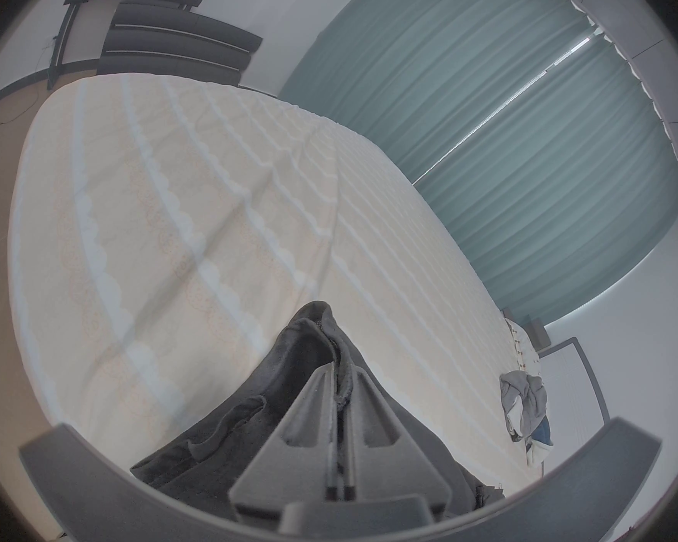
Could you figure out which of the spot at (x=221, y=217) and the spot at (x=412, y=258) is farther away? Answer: The spot at (x=412, y=258)
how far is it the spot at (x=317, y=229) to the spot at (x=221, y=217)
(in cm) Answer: 13 centimeters
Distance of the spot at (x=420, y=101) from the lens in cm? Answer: 110 centimeters
